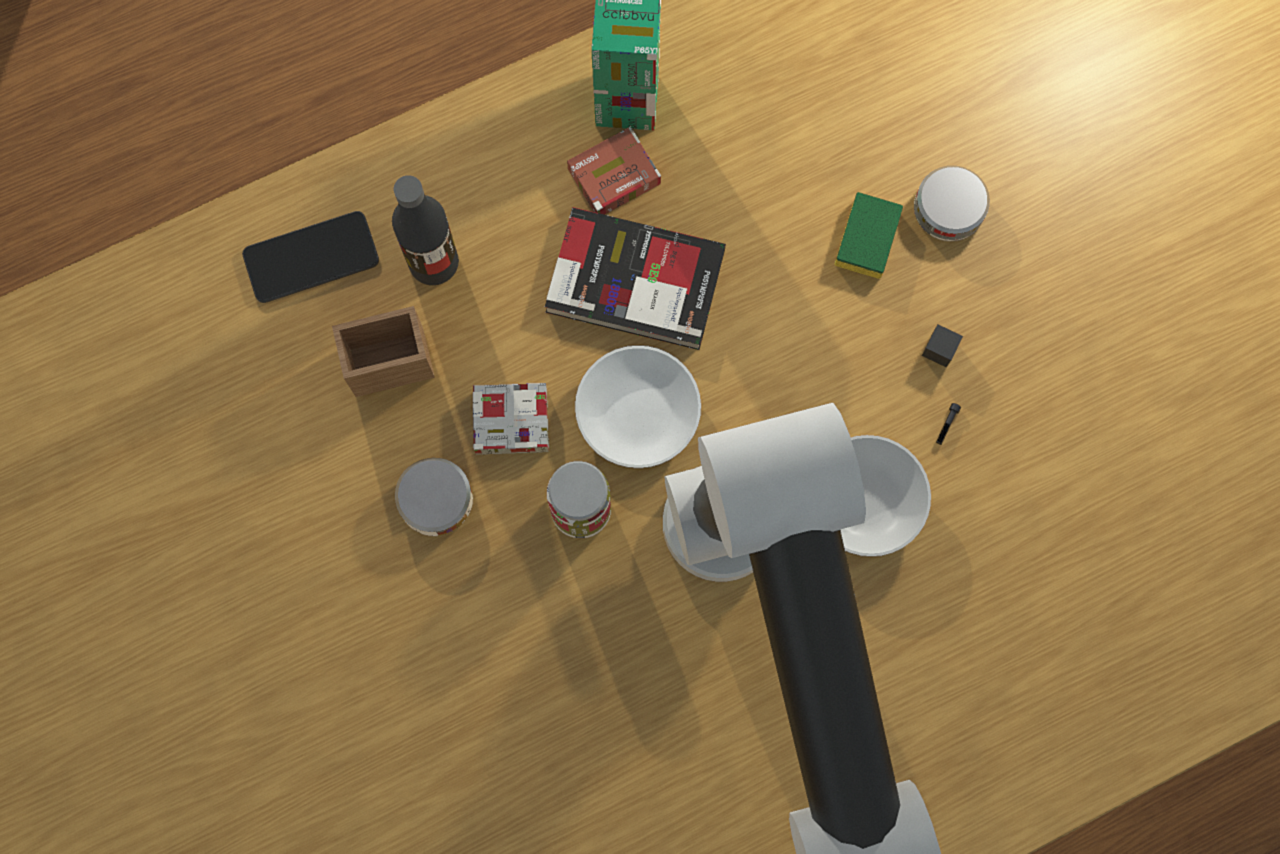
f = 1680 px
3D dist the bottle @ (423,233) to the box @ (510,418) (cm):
24
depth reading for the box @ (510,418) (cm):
191
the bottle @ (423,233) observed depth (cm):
183
